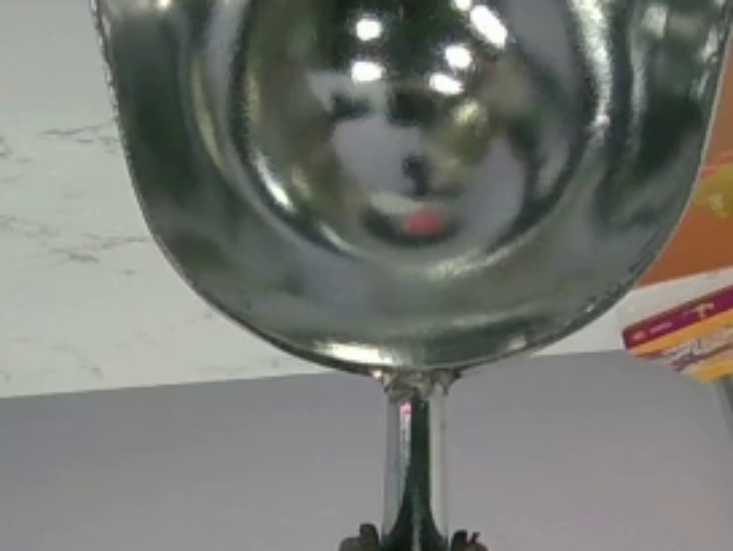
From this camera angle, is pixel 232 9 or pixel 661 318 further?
pixel 661 318

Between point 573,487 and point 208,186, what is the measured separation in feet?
1.913

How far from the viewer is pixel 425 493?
130 millimetres

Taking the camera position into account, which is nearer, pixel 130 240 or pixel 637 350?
pixel 130 240

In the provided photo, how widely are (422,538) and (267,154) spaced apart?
1.97 inches

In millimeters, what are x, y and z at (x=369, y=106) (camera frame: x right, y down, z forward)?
(0, -17, 111)

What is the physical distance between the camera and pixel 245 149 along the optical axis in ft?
0.375

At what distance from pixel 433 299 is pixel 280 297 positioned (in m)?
0.017

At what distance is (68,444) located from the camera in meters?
0.548

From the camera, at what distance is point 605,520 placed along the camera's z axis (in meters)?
0.660

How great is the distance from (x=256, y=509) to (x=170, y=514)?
0.154ft

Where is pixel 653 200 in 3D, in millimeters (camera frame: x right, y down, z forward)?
(32, -8, 119)

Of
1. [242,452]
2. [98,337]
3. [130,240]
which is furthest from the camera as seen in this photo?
[242,452]

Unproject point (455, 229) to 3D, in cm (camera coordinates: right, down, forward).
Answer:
(1.0, -0.5, 11.7)

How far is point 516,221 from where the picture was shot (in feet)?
0.386

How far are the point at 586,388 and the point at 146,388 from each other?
0.293 meters

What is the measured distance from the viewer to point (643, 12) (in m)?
0.109

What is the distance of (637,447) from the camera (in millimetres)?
694

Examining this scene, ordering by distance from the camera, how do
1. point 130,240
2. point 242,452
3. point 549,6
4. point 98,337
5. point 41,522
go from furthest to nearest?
point 242,452 > point 41,522 > point 98,337 > point 130,240 > point 549,6

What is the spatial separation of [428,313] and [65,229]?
258mm

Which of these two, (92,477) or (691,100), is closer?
(691,100)

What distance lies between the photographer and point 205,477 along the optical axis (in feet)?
1.870

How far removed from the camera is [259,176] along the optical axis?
11.5cm
